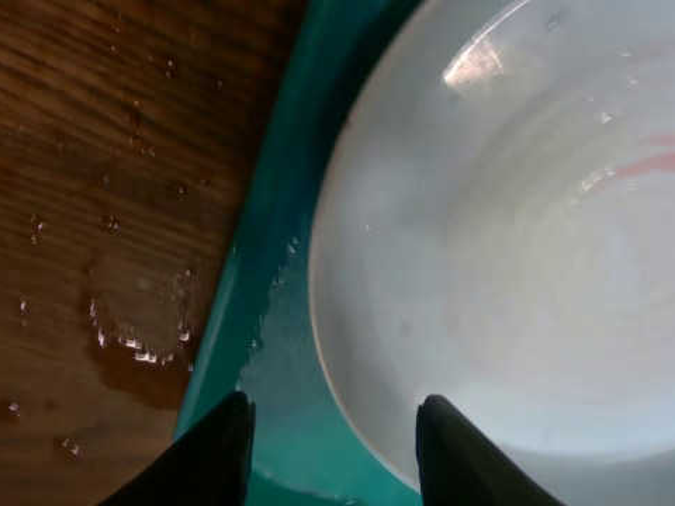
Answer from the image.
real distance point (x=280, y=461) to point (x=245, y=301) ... 6.6 centimetres
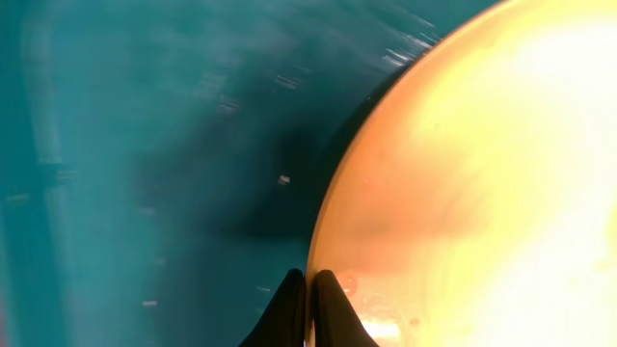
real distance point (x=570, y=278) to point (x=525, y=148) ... 4.9 centimetres
